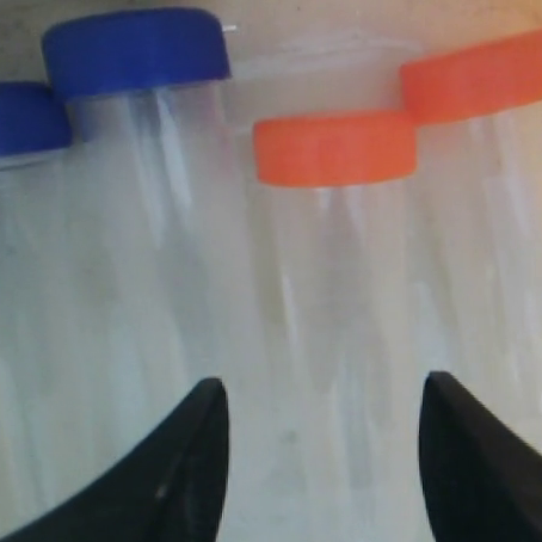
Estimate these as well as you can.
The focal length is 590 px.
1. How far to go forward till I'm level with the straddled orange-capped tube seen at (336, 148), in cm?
2.8 cm.
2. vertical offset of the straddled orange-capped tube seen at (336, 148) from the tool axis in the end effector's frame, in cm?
Up by 5.0 cm.
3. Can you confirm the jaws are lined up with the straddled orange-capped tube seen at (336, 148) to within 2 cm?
No.
